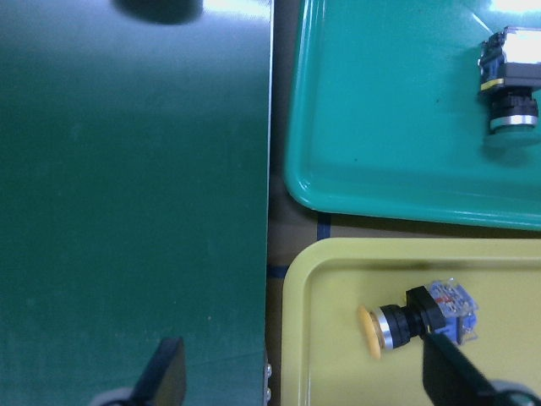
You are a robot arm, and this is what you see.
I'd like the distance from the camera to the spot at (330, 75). It's about 28.3 cm away.
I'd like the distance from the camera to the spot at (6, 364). It's about 21.4 cm away.
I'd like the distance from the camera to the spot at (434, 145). It's about 29.1 cm away.
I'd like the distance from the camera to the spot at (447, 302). It's about 26.9 cm away.
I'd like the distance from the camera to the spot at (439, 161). It's about 29.2 cm away.
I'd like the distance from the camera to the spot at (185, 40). It's about 21.1 cm away.
